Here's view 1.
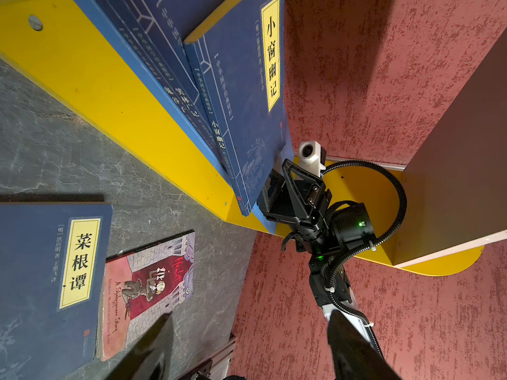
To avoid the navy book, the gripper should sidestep right.
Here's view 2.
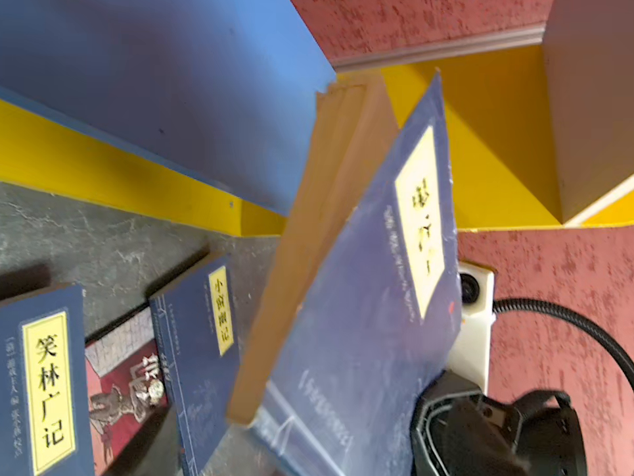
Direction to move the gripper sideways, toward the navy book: left.
